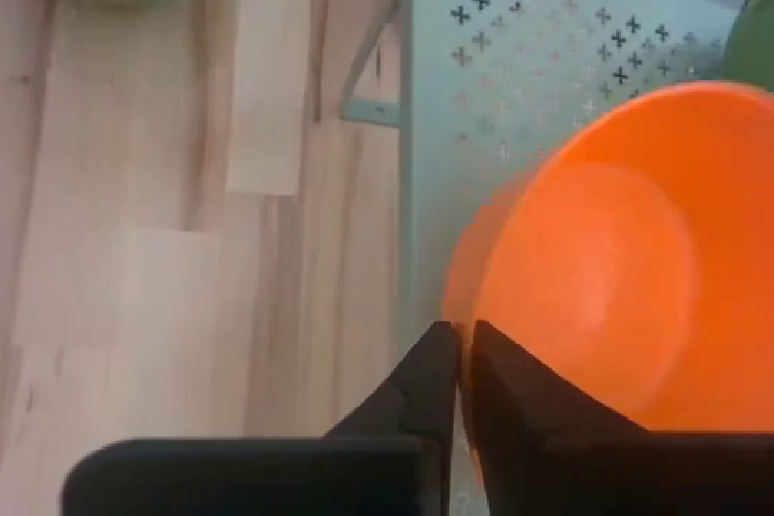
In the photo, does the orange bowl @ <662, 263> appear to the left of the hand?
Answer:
No
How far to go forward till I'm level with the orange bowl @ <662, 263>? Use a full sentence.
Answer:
Along where the gripper points, the separation between its tips and the orange bowl @ <662, 263> is 4 centimeters.
